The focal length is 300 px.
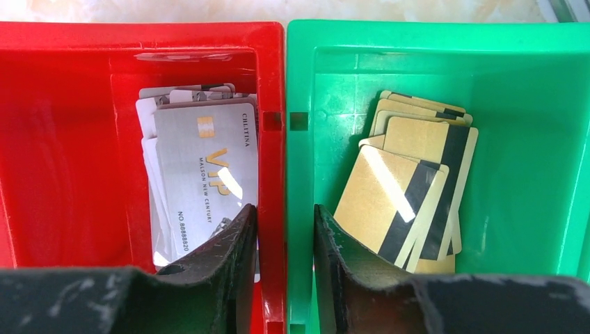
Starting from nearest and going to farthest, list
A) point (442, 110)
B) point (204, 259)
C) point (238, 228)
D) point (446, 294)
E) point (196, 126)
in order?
point (446, 294) < point (204, 259) < point (238, 228) < point (196, 126) < point (442, 110)

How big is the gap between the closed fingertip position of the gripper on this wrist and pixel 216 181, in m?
0.045

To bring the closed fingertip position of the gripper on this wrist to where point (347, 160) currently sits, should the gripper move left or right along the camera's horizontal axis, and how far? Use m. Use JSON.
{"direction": "right", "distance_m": 0.037}

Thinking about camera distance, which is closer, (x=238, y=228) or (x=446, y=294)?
(x=446, y=294)

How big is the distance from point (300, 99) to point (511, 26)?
83 mm

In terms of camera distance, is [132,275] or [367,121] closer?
[132,275]

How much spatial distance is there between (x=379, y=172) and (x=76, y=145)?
0.166 m

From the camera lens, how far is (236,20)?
0.575 ft

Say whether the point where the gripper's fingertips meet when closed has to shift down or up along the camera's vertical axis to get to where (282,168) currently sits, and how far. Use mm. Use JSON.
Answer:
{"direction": "up", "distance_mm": 21}

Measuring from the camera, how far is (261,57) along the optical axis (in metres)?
0.105

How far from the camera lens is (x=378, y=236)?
0.186m

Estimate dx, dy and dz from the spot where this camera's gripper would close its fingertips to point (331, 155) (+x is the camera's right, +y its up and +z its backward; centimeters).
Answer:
(2.7, 2.9, -4.0)

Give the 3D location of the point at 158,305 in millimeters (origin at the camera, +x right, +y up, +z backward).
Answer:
(-19, -19, -41)

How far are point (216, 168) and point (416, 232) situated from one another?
0.128 m

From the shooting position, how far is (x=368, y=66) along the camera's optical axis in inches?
6.09

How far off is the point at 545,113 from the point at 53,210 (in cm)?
23.7

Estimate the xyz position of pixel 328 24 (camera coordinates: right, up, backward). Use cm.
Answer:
(1.2, 5.3, -11.0)

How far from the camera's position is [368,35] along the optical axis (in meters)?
0.110

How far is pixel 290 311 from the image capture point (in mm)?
126

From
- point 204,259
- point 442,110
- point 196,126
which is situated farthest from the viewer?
point 442,110

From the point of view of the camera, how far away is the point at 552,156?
139 millimetres

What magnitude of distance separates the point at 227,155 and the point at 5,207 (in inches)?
3.68

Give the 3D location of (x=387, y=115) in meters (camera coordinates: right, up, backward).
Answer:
(0.055, 0.032, -0.178)

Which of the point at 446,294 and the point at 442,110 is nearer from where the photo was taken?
the point at 446,294

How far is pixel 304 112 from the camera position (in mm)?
115

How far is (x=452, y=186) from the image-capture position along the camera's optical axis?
184mm
